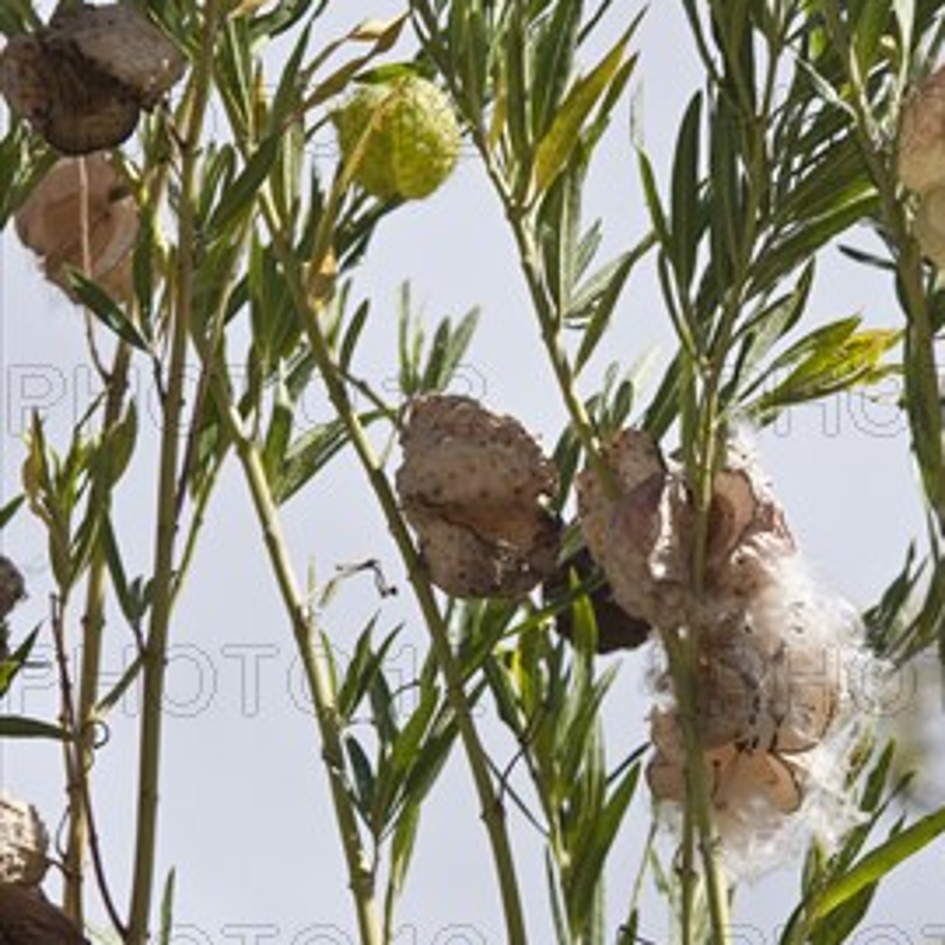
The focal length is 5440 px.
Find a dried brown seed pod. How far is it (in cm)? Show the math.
Pixel: (477, 498)
Endpoints: (432, 393), (519, 593)
Apparent span = √((519 - 432)² + (593 - 393)²) = 218 px
Real span ≈ 5.7 cm
Distance from the camera = focal length × real span / apparent span = 5440 × 5.7 / 218 = 142.2 cm
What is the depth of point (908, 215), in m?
1.418
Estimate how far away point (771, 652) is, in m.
1.410
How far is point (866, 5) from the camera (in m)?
1.455
